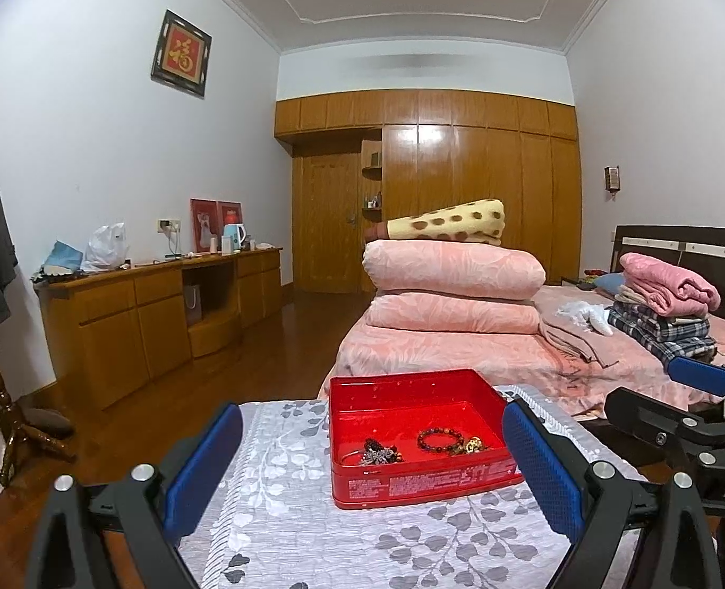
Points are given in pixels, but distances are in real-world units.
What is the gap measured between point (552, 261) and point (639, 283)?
2449mm

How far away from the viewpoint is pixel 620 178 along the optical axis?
7.101 feet

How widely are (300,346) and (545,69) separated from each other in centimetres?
412.8

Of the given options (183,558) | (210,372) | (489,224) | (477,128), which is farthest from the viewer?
(477,128)

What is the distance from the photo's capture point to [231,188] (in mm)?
2847

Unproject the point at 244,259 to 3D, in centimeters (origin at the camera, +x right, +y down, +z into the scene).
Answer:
(-90.4, -27.2, 237.1)

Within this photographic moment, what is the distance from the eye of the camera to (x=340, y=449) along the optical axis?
42.2 centimetres

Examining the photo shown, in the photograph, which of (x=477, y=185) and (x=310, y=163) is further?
(x=310, y=163)

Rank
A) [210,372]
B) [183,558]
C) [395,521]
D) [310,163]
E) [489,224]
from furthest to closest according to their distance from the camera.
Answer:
[310,163] → [210,372] → [489,224] → [395,521] → [183,558]

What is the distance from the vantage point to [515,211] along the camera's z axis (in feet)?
10.479

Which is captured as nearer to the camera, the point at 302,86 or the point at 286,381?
the point at 286,381

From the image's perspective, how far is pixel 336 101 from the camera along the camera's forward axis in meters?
3.338

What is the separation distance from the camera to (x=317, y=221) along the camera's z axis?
4103 millimetres

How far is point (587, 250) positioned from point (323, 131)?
3.286 meters

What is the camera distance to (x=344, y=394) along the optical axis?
1.691 feet

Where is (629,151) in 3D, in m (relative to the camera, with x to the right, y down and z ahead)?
(2.323, -1.308, 1.940)

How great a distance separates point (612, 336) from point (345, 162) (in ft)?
11.923

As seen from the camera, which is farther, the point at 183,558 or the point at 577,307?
the point at 577,307

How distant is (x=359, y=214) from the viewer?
394.7 cm

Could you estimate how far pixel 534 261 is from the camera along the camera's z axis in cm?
105.3

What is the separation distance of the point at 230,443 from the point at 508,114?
12.963ft

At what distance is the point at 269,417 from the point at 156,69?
2543 mm

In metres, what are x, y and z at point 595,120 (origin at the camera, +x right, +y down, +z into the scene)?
(2.434, -1.889, 2.436)
